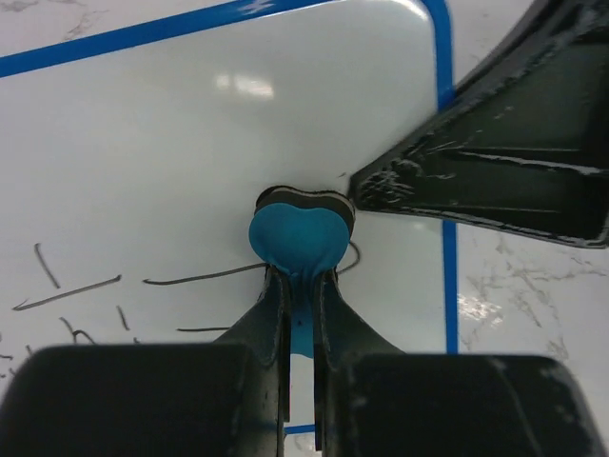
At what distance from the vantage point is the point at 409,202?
0.14 meters

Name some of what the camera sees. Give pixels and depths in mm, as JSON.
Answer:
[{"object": "blue heart-shaped eraser", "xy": [297, 238], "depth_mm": 127}]

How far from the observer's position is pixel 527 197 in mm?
126

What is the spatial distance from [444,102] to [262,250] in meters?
0.08

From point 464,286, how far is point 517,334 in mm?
44

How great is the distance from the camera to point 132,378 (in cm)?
3.3

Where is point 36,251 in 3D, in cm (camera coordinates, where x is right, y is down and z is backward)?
(-12.5, 1.0, -16.9)

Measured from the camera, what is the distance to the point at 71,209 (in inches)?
6.30

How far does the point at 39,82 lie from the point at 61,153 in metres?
0.03

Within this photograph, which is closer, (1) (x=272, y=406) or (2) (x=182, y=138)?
(1) (x=272, y=406)

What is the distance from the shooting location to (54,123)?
0.14 metres

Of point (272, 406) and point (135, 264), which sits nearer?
point (272, 406)

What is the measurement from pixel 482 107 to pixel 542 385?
10.5cm

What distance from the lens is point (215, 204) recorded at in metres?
0.16

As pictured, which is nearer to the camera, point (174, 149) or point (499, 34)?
point (174, 149)

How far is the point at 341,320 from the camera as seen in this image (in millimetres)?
99

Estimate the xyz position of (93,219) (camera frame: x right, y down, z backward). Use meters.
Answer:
(-0.095, -0.004, -0.162)

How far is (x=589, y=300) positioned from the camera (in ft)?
0.77
